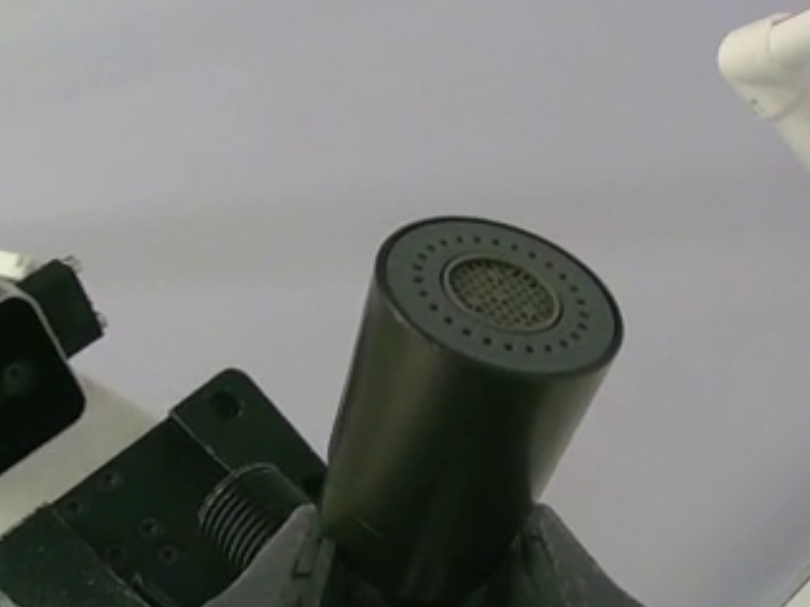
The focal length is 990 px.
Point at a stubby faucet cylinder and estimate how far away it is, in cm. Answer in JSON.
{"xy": [460, 397], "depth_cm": 10.7}
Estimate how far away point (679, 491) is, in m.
0.825
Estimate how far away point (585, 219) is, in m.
0.772
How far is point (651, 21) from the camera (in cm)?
75.6
